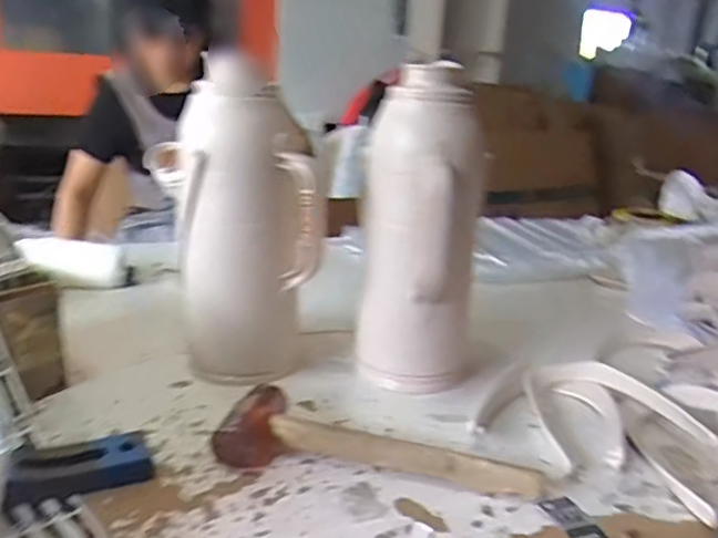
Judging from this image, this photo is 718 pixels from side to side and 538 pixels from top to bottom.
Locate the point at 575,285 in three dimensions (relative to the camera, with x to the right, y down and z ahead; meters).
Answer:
(0.392, 0.029, 1.155)

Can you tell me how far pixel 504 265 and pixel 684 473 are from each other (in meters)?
0.641

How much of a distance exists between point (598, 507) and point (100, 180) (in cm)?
154.6

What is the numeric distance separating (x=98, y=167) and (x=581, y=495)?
1533 mm

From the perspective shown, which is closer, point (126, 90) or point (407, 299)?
point (407, 299)

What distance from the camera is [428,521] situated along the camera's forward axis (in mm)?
520

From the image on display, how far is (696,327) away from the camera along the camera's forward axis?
39.39 inches

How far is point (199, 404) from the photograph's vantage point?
27.84 inches

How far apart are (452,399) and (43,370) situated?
0.449 meters

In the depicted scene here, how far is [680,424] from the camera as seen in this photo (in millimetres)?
657

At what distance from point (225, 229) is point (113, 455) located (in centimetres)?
25.9

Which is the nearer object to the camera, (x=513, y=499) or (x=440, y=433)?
(x=513, y=499)

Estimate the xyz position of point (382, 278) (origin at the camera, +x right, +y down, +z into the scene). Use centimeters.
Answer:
(2.7, 1.1, 72.6)

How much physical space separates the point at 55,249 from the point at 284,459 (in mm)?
638

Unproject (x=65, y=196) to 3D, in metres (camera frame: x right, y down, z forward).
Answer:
(-0.804, -0.199, 1.749)

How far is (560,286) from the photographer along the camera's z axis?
1163 mm

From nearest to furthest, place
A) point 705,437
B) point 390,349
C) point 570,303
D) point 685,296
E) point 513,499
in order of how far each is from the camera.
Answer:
point 513,499
point 705,437
point 390,349
point 685,296
point 570,303

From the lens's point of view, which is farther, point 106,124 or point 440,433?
point 106,124

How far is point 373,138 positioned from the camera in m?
0.707

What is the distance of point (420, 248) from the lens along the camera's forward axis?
26.94 inches

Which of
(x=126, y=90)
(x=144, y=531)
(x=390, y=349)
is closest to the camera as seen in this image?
(x=144, y=531)

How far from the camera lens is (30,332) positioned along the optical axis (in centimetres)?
66.5

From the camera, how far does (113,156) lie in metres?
1.702
